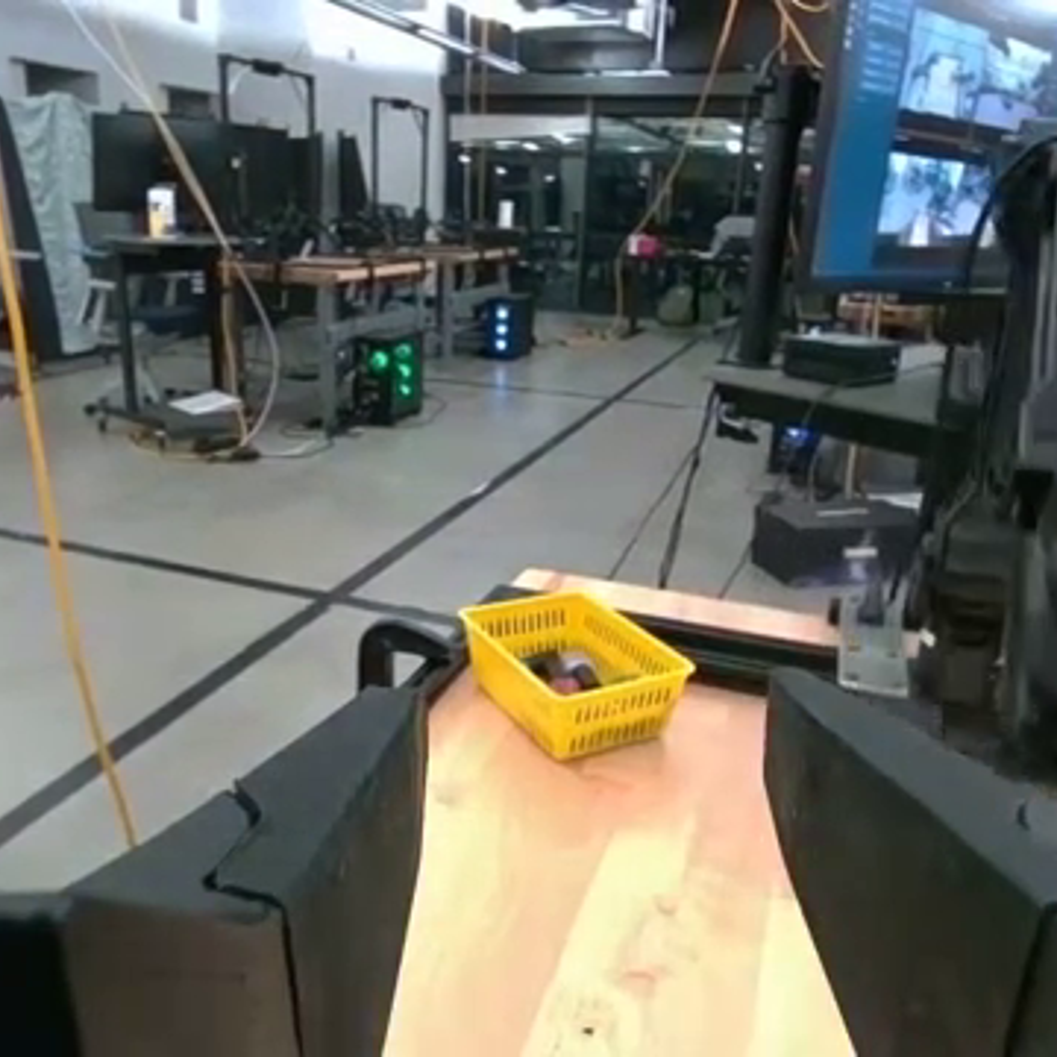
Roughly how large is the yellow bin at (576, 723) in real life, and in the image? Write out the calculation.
Physical span ≈ 16.8 cm
Edges: (475, 608), (657, 733)
Apparent span = √((657 - 475)² + (733 - 608)²) = 221 px
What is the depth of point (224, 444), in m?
4.501
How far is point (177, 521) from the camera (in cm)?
356.6
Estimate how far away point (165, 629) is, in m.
2.761
